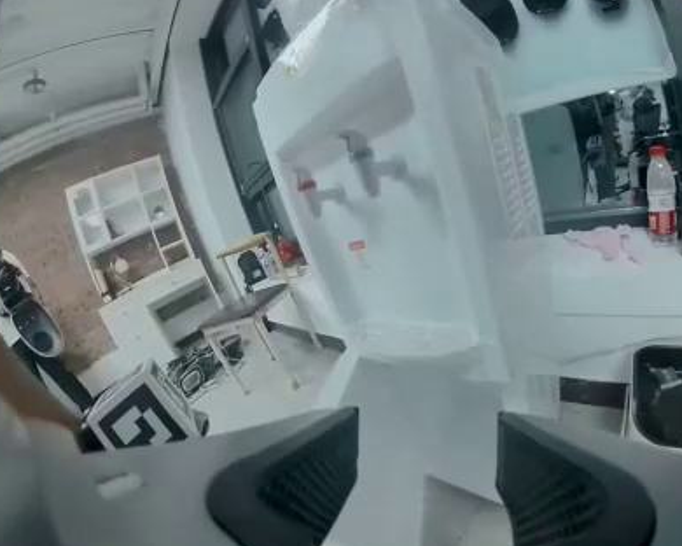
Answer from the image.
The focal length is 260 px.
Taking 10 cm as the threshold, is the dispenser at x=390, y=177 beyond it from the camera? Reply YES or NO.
YES

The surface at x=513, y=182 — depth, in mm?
274 mm

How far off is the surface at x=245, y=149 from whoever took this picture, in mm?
1931 mm

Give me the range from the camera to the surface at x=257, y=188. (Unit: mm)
2009 mm

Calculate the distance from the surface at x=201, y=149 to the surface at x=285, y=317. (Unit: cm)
150.6 cm

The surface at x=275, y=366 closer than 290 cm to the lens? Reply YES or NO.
YES

